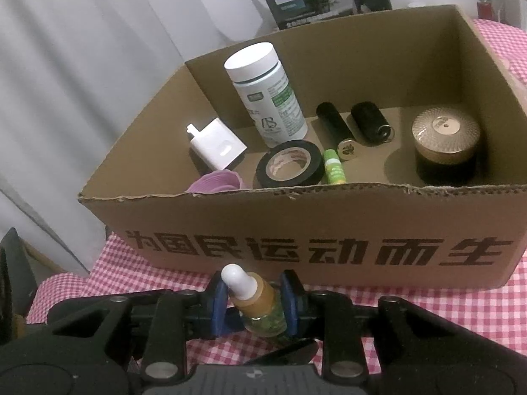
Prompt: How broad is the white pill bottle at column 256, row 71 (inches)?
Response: Somewhere near 1.9 in.

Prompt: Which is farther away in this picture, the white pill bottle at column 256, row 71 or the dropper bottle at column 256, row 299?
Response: I think the white pill bottle.

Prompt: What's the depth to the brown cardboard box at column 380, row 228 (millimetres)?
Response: Roughly 143 mm.

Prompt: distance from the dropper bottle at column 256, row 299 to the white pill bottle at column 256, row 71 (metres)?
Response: I get 0.211 m.

